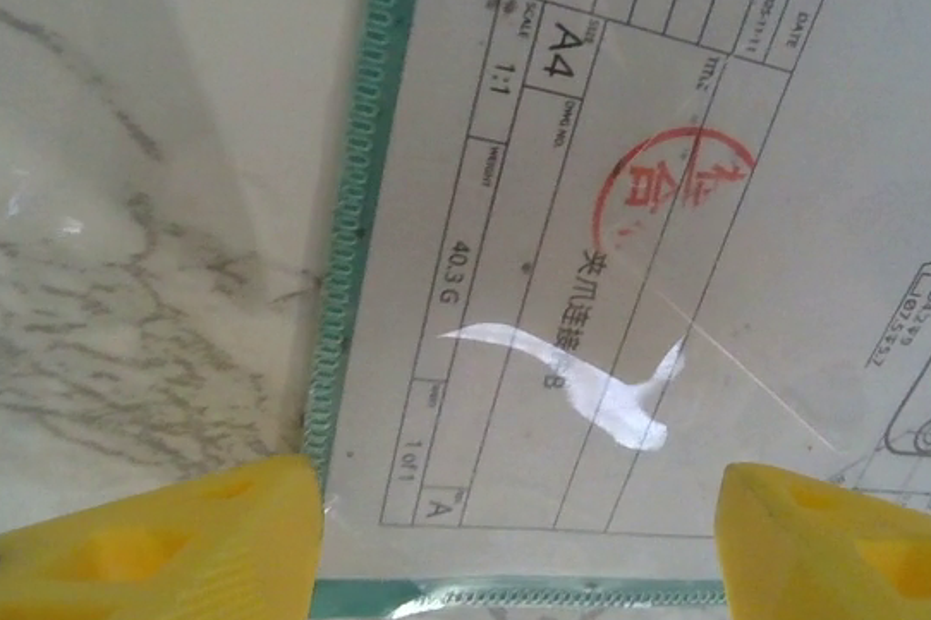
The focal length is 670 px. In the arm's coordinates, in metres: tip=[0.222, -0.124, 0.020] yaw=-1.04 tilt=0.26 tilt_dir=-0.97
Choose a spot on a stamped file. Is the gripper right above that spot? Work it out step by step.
Stamped file: at (689, 220)
Spot straight below the gripper: (502, 439)
Error right in the image ≈ 0.027 m
Error up in the image ≈ 0.034 m
Image right, in the arm's axes = (cos(yaw), sin(yaw)) = (cos(-1.04), sin(-1.04)) = (0.506, -0.862)
Image up, in the arm's axes = (-sin(yaw), cos(yaw)) = (0.862, 0.506)
Move = error right · image right + error up · image up = 0.027 · (0.506, -0.862) + 0.034 · (0.862, 0.506) = (0.043, -0.006) m
New position = tip + move = (0.222, -0.124) + (0.043, -0.006) = (0.265, -0.130) m
Length of the move = √(0.043² + (-0.006)²) = 0.043 m
Lined up (within 0.02 m)? 0.043 ≥ 0.02, so no
